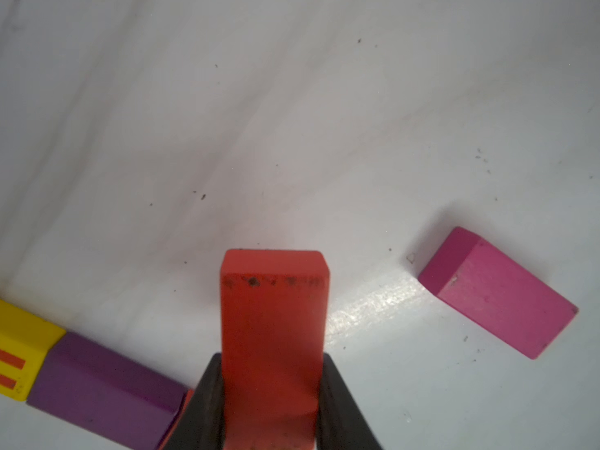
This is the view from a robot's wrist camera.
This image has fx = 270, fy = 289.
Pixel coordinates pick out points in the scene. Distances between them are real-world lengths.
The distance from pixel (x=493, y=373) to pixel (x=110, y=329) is nineteen centimetres.
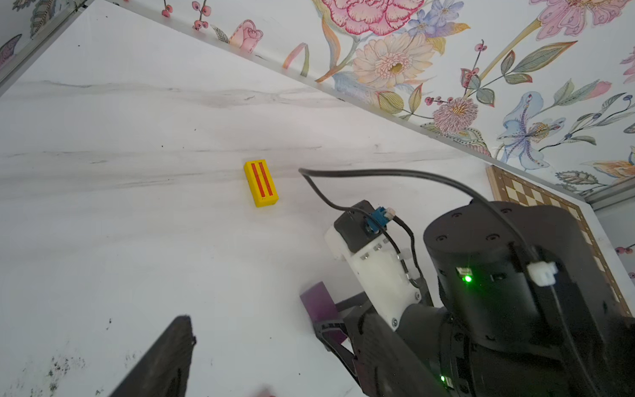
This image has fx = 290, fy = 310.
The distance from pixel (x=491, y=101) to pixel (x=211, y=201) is fifty-eight centimetres.
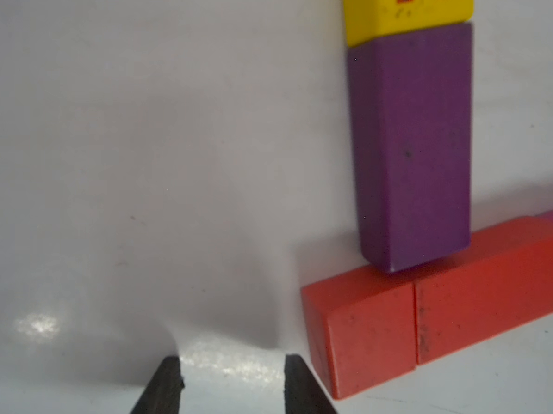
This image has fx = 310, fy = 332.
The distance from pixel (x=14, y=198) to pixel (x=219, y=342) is seven centimetres.
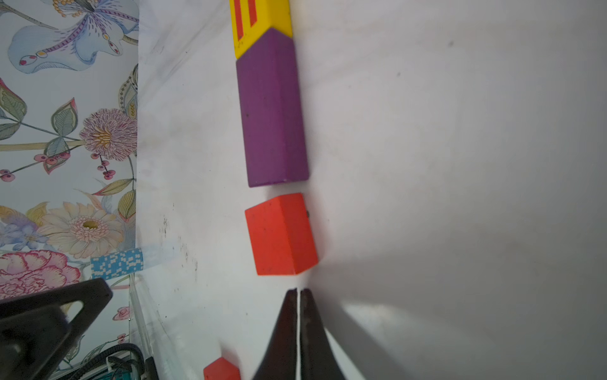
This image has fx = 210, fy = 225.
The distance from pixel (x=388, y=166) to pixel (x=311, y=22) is six centimetres.
